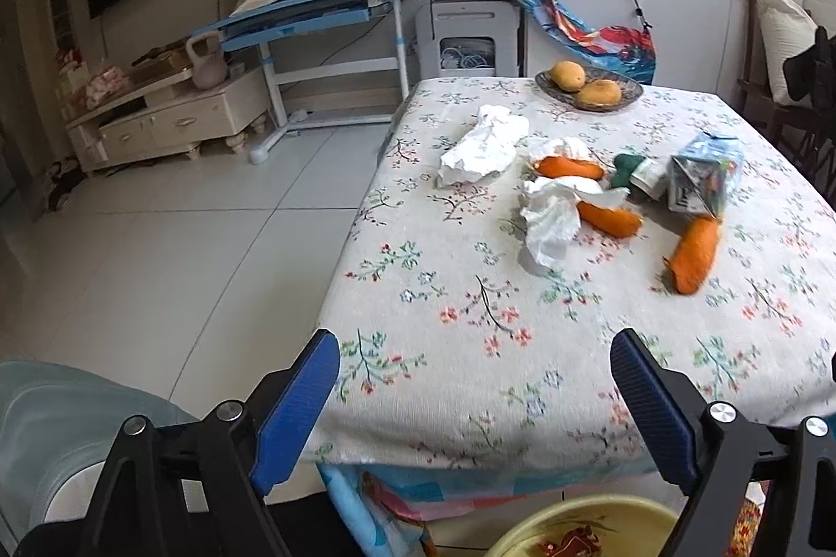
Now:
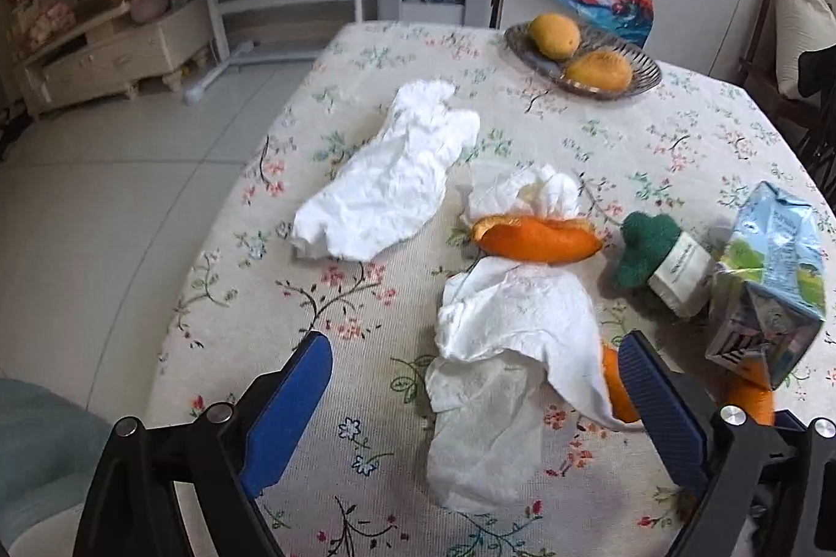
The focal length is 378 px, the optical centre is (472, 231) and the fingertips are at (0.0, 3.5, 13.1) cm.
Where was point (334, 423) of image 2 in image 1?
[472, 245]
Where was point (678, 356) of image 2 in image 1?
[656, 219]
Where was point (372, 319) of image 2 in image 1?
[485, 206]
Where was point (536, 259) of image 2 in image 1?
[567, 175]
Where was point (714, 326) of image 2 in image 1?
[670, 194]
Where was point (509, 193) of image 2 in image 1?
[550, 148]
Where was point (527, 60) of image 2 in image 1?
[552, 93]
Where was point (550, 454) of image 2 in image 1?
[589, 252]
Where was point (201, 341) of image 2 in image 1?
[384, 222]
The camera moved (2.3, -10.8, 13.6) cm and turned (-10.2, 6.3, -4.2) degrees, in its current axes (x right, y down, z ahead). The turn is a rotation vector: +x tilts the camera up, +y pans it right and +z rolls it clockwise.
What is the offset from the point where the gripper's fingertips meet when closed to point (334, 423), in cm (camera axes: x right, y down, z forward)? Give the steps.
In image 1: (472, 245)
Lens distortion: too large to triangulate
Estimated depth ≈ 11.9 cm
Right of the camera ≈ -5.0 cm
Down from the camera ≈ 7.1 cm
Offset = (right, down, depth) − fingertips = (-5.0, 7.1, 11.9) − (0.0, 3.5, 13.1) = (-5.0, 3.6, -1.2) cm
Between the fingers? no
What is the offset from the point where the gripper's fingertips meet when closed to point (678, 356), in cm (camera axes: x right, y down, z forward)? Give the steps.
In image 1: (656, 219)
Lens distortion: too large to triangulate
Estimated depth ≈ 15.0 cm
Right of the camera ≈ 9.6 cm
Down from the camera ≈ 5.8 cm
Offset = (right, down, depth) − fingertips = (9.6, 5.8, 15.0) − (0.0, 3.5, 13.1) = (9.6, 2.3, 1.9) cm
Between the fingers? no
